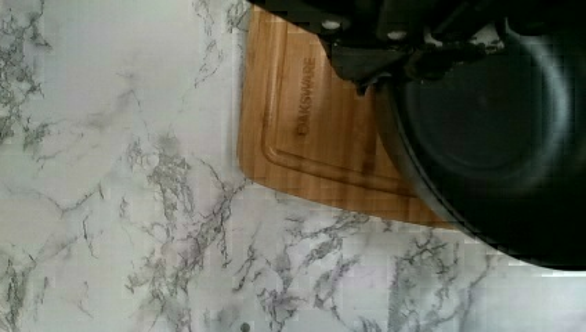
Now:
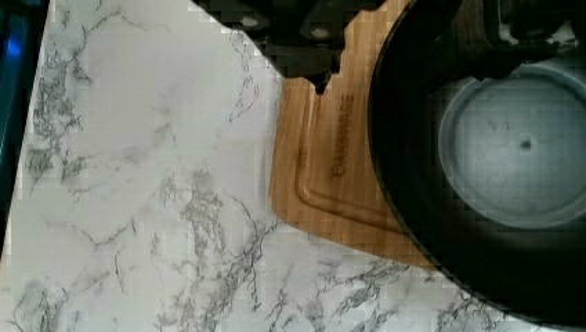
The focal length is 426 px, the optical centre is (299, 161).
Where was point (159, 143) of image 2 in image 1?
[124, 108]
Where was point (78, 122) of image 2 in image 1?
[38, 89]
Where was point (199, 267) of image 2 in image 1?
[169, 228]
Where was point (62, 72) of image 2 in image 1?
[19, 38]
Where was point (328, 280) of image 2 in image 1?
[294, 234]
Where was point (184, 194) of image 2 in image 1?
[151, 158]
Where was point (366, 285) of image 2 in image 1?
[330, 238]
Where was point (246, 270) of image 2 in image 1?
[216, 229]
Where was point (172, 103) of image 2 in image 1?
[135, 68]
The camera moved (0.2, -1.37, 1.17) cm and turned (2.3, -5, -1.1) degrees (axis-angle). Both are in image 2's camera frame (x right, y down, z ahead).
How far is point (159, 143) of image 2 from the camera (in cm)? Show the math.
In image 1: (124, 108)
Lens distortion: small
Corrected for the turn = (124, 108) rotated by (-2.3, 5, 1.1) degrees = (168, 124)
Shift in y = 124 - 143 = -19 px
Pixels from centre = 124 - 161 = -37 px
Depth = (focal length * move down - pixels from centre * move ahead) / shift = (426 * (-1.37) - (-37) * 1.17) / (-19) = (-583.62 - (-43.29)) / (-19) = -540.33 / (-19) = 28.4 cm
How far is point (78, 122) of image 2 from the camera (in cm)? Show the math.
In image 1: (38, 89)
Lens distortion: small
Corrected for the turn = (38, 89) rotated by (-2.3, 5, 1.1) degrees = (89, 105)
Shift in y = 105 - 122 = -17 px
Pixels from centre = 105 - 161 = -56 px
Depth = (focal length * move down - pixels from centre * move ahead) / shift = (426 * (-1.37) - (-56) * 1.17) / (-17) = (-583.62 - (-65.52)) / (-17) = -518.1 / (-17) = 30.5 cm
